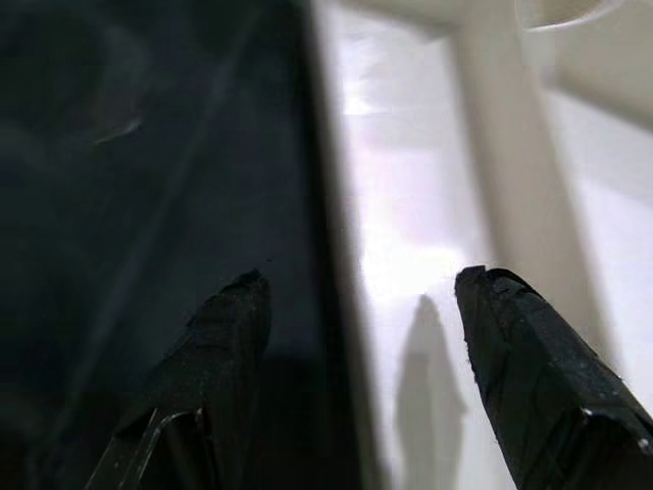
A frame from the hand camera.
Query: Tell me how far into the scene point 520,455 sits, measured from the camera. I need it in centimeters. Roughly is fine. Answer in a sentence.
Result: The depth of point 520,455 is 7 centimeters.
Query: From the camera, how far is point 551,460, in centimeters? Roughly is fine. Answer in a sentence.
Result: From where the picture was taken, point 551,460 is about 6 centimeters away.
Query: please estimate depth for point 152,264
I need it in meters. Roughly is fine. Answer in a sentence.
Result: Relative to the camera, point 152,264 sits at a depth of 0.14 meters.
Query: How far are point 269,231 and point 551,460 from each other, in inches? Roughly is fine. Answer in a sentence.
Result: The direct distance between point 269,231 and point 551,460 works out to 5 inches.
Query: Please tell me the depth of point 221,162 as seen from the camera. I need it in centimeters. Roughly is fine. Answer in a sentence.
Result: Point 221,162 is at a depth of 16 centimeters.
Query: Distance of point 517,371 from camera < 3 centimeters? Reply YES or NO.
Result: NO.
